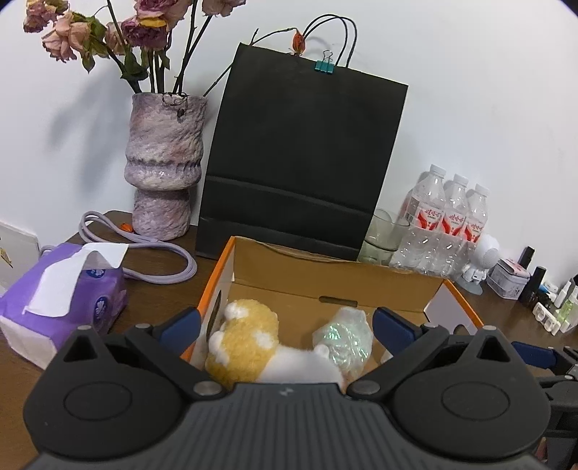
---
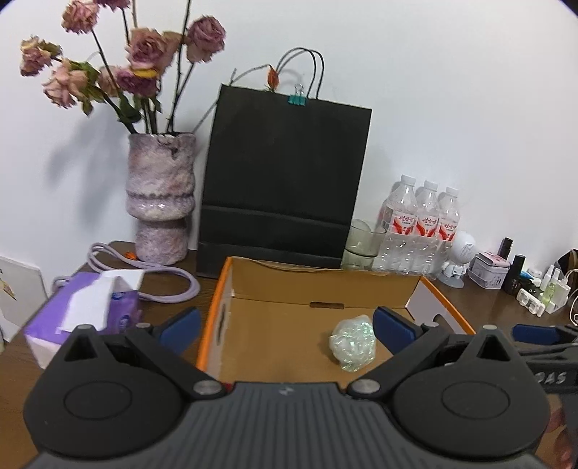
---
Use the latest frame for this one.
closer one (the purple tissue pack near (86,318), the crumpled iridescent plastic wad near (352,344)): The purple tissue pack.
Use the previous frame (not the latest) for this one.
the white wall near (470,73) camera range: 378 mm.
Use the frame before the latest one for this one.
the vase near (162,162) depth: 357 mm.
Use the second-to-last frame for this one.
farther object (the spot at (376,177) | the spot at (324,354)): The spot at (376,177).
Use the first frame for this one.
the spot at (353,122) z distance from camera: 346 mm.
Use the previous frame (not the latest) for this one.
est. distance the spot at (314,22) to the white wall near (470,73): 337 mm.
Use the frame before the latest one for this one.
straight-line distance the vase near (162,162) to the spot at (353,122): 283 mm.
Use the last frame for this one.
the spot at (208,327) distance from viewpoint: 242 mm.
